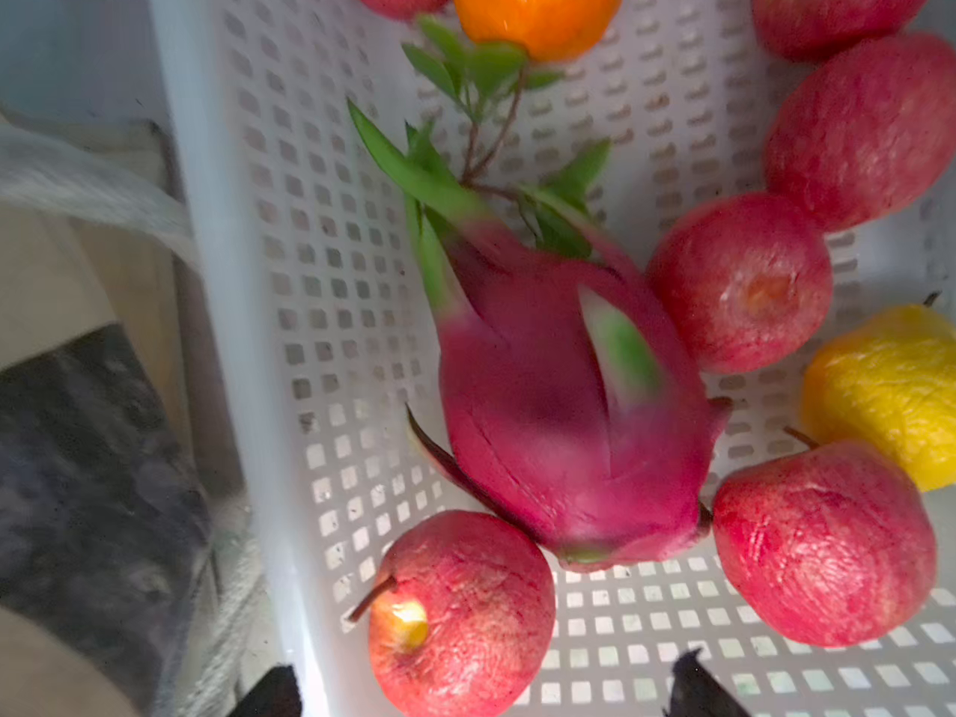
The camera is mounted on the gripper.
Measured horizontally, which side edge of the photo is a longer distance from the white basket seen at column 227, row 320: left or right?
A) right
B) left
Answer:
A) right
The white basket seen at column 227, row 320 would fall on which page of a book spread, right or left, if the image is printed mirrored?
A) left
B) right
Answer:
B) right
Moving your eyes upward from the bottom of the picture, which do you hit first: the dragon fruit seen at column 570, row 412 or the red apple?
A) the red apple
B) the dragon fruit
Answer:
A) the red apple
